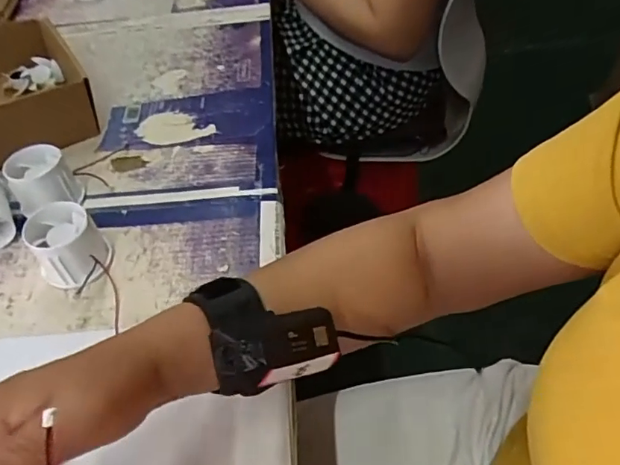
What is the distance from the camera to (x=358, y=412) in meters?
0.475

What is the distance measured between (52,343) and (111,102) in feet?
1.036

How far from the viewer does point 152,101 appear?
58.2cm

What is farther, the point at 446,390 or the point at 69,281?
the point at 446,390

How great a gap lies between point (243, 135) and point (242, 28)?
229 mm

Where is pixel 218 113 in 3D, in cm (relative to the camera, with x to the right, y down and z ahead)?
(-10.4, -13.4, 56.0)

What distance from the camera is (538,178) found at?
0.930 ft

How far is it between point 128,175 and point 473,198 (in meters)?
0.338

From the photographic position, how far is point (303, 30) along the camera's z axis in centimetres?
80.7

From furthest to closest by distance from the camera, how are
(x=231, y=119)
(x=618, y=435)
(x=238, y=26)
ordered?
(x=238, y=26) → (x=231, y=119) → (x=618, y=435)

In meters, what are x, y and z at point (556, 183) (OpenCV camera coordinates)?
(0.132, -0.026, 0.271)

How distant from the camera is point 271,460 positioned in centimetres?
33.1

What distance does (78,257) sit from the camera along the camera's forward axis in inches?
15.68

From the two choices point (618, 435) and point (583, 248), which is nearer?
point (618, 435)

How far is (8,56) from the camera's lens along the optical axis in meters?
0.594

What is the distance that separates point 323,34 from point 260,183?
0.407 metres

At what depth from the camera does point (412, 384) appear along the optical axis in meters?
0.513

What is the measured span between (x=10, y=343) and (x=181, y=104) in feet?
1.038

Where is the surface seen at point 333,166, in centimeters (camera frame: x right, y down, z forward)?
(4.3, -12.3, 92.2)

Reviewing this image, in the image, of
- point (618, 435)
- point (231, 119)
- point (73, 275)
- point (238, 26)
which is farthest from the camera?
point (238, 26)

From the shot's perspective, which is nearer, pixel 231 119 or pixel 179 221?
pixel 179 221

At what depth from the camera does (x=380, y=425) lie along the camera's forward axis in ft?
1.525

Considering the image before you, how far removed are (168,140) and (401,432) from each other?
37.1 centimetres
